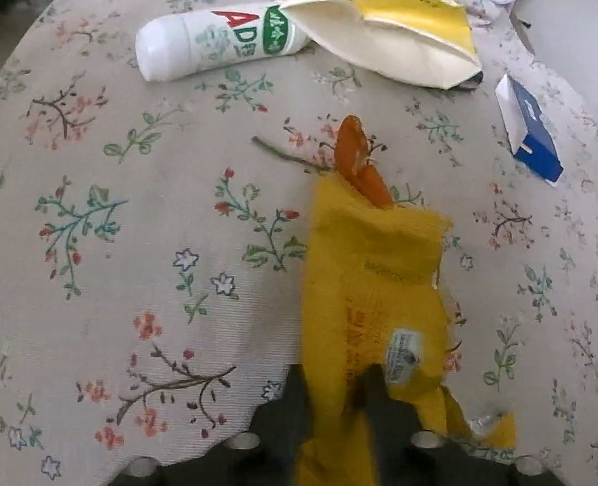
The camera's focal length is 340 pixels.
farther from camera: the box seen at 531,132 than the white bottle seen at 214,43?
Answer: Yep.
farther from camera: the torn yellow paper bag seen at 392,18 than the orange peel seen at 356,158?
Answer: Yep.
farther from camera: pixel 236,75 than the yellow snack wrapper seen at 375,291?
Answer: Yep.
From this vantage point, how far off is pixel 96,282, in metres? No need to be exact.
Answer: 0.11
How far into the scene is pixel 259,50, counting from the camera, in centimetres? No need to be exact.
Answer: 17
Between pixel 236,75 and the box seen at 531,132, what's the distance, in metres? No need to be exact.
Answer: 0.22
